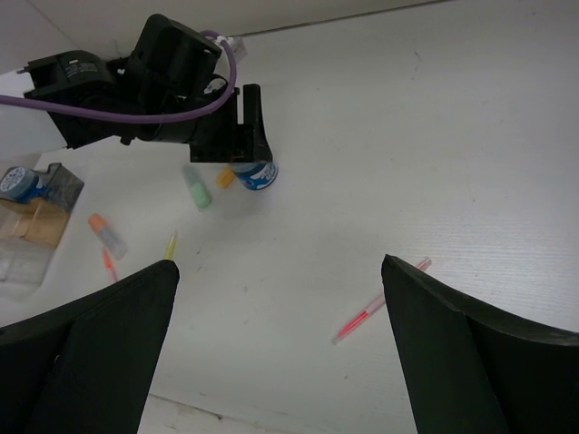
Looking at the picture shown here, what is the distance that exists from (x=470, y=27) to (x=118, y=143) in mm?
694

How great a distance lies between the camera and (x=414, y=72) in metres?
0.571

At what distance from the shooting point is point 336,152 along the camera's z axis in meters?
0.553

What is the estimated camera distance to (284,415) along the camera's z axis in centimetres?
41.3

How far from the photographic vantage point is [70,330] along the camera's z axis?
0.275 feet

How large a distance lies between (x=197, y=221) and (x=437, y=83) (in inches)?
17.12

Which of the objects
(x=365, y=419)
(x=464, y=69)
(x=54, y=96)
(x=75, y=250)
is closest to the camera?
(x=54, y=96)

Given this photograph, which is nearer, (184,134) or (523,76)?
(184,134)

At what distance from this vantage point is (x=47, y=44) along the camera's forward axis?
0.893 metres

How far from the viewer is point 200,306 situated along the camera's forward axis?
51.5 centimetres

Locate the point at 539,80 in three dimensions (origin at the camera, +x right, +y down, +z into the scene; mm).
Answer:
(346, -189, 491)

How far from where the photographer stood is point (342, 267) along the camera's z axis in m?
0.468

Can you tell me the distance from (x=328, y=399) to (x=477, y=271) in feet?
0.742

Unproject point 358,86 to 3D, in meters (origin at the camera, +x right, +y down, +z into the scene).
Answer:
(0.114, -0.217, 0.598)

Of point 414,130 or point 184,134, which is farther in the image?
point 414,130

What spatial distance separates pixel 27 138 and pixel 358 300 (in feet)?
1.244

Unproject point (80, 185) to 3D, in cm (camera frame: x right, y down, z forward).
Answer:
(-42.6, -6.4, 72.7)

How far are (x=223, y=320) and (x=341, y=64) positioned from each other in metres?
0.472

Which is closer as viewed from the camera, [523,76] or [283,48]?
[523,76]

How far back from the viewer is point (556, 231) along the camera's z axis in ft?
1.315

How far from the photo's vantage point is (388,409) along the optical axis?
381mm

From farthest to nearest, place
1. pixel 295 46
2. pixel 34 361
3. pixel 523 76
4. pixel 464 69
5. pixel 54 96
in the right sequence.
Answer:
pixel 295 46, pixel 464 69, pixel 523 76, pixel 54 96, pixel 34 361

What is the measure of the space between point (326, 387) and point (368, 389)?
0.048m
